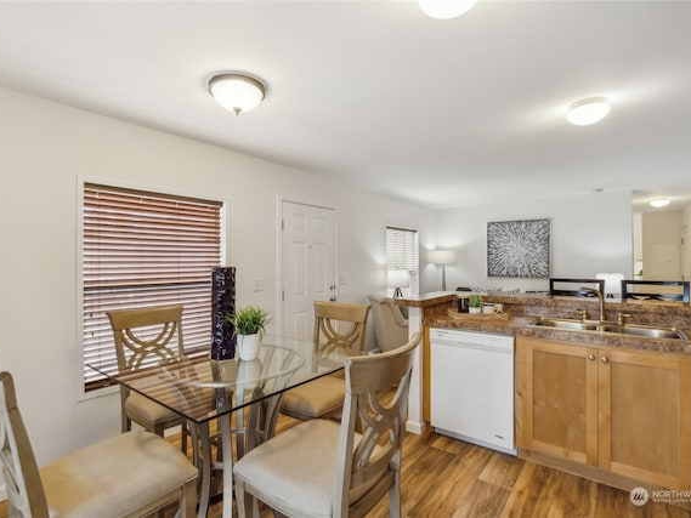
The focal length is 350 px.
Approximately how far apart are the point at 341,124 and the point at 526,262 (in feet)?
14.7

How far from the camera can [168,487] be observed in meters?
1.28

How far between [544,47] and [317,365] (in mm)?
1931

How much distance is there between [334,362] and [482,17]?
176 cm

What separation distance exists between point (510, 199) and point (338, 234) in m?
3.23

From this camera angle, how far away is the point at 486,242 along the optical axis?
620 cm

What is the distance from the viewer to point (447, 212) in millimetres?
6626

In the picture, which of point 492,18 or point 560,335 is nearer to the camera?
point 492,18

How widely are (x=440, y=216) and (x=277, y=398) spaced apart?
18.3ft

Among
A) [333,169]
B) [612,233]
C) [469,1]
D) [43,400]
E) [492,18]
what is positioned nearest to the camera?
[469,1]

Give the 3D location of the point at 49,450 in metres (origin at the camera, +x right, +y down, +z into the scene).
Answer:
(-1.82, 1.18, 2.06)

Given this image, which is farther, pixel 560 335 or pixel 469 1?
pixel 560 335

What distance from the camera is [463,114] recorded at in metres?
2.45

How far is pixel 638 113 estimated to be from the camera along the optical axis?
8.12 ft

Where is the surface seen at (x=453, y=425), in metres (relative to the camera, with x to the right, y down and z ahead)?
(0.78, 1.21, 2.56)

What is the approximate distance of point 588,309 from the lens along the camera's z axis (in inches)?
103

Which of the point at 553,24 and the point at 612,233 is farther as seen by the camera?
the point at 612,233

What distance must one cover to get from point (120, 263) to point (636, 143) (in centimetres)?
429

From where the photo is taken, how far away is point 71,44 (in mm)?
1551

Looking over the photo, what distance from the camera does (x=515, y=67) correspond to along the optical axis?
186 centimetres

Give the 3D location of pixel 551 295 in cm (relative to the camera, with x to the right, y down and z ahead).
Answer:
(187, 33, 324)

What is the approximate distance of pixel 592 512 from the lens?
6.17 feet

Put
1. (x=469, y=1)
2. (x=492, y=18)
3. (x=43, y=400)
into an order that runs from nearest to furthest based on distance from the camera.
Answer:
(x=469, y=1), (x=492, y=18), (x=43, y=400)
